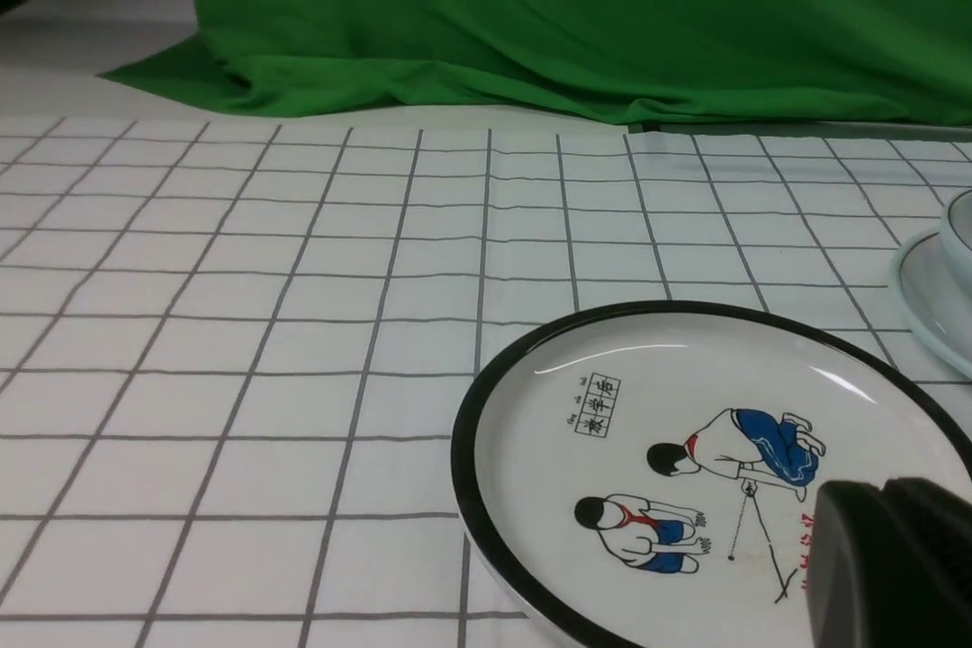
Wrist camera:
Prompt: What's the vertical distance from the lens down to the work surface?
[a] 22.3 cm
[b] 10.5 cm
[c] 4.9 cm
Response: a

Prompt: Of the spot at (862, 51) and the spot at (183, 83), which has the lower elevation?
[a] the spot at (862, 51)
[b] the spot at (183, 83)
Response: b

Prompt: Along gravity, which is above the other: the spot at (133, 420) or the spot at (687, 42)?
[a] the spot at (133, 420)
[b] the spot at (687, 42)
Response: b

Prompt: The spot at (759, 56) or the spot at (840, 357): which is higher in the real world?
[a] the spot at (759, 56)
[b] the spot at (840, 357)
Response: a

